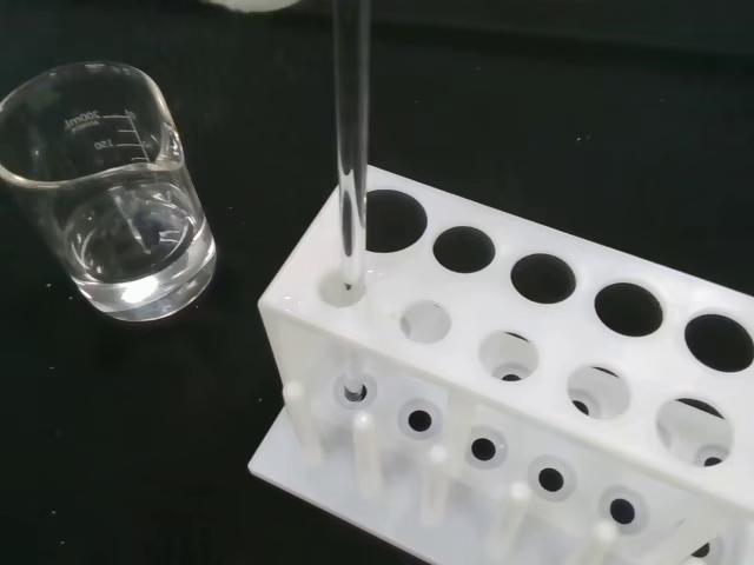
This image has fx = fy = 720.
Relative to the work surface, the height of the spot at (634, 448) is 3.5 inches.
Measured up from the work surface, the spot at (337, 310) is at 3.4 inches.
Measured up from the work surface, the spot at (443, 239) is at 3.3 inches.
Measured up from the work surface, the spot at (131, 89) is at 3.4 inches.
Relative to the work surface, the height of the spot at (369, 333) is 3.4 inches.
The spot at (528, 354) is 3.2 inches above the work surface.
